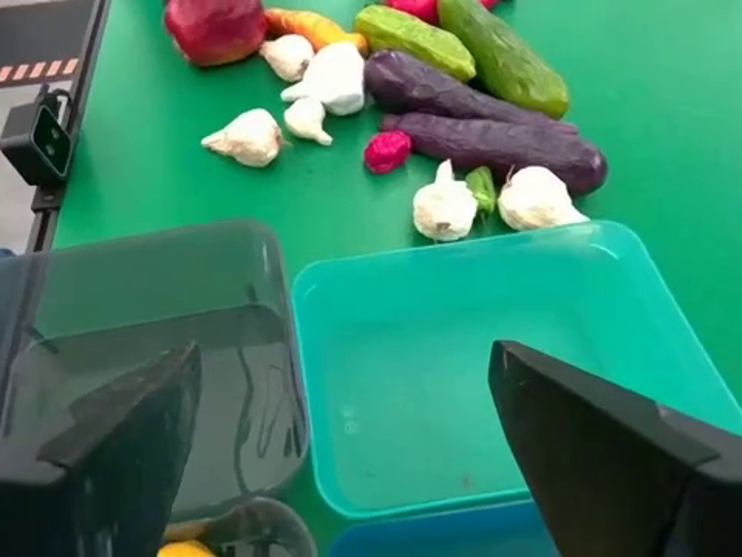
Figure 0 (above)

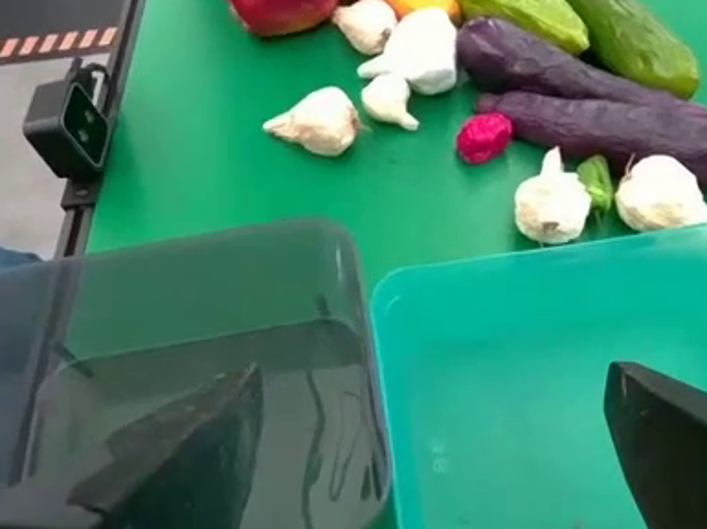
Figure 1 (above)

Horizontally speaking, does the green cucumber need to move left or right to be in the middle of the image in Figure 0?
left
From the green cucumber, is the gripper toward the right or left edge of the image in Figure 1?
left
